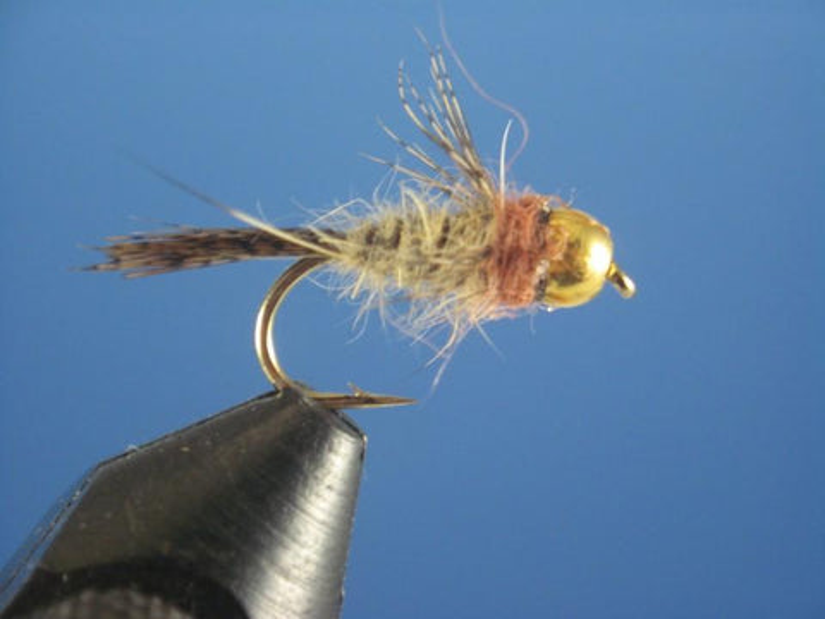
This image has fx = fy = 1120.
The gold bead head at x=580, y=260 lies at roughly 35 mm from the camera.
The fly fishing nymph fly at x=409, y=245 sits 35 mm from the camera.
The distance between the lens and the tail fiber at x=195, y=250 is 34 mm.
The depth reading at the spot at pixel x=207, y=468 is 30 mm.
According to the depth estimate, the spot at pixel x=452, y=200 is 36 mm from the camera.
